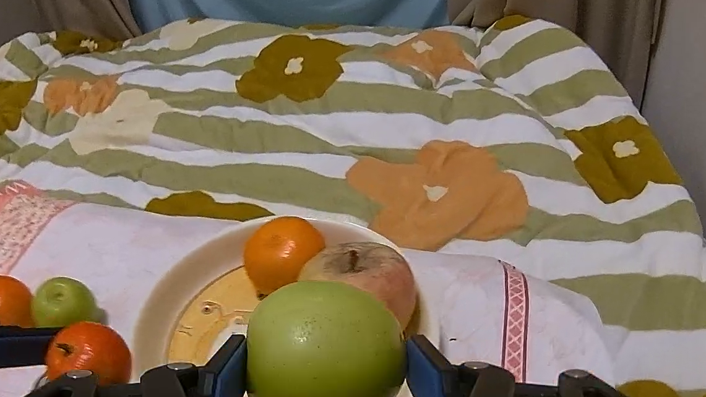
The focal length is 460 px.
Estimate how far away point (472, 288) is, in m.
0.325
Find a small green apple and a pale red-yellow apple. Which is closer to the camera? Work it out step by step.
Small green apple: pixel (62, 302), depth ≈ 29.8 cm
Pale red-yellow apple: pixel (374, 266), depth ≈ 26.0 cm
Comparison: 26.0 < 29.8
Answer: pale red-yellow apple
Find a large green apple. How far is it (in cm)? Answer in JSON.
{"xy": [324, 359], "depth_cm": 12.1}
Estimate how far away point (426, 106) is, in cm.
79.1
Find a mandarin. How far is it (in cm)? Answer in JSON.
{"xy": [89, 353], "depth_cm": 16.3}
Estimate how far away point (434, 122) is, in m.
0.776
